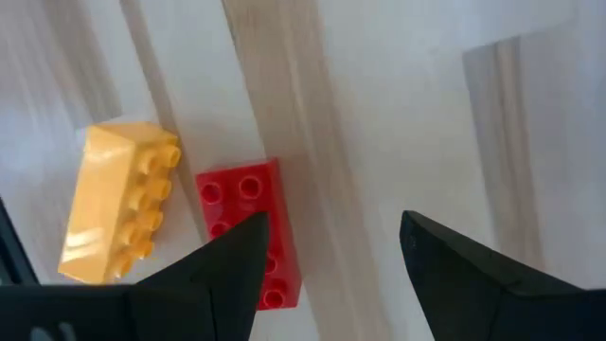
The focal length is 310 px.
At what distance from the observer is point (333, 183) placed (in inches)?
5.34

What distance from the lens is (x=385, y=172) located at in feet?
0.435

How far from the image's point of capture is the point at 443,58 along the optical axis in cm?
12.1

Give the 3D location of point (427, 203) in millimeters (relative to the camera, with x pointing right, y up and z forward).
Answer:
(52, -14, 134)

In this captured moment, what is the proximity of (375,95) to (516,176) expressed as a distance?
0.069 m

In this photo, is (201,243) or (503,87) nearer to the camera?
(503,87)

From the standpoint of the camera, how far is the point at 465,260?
0.225ft

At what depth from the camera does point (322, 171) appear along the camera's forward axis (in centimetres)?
13.5

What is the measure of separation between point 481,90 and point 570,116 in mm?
37

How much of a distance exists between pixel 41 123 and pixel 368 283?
17.2 cm

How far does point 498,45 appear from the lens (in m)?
0.118

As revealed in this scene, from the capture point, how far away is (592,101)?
120mm

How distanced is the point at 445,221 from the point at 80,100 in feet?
0.571

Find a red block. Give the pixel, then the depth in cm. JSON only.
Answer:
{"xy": [231, 202], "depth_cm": 12.2}

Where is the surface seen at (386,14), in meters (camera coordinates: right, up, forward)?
(0.031, 0.062, 0.120)

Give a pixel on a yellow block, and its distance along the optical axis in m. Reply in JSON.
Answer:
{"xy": [119, 202], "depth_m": 0.113}

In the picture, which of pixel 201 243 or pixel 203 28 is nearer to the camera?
pixel 203 28

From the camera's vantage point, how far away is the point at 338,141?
0.132 metres
